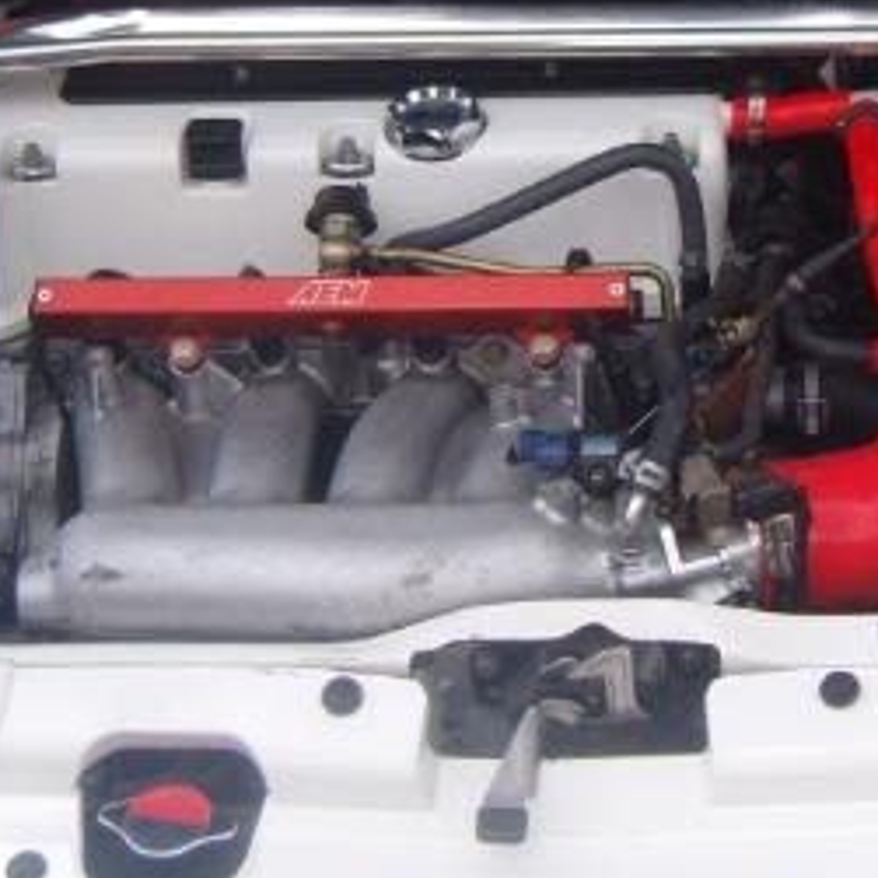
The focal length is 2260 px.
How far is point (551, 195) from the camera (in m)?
1.263
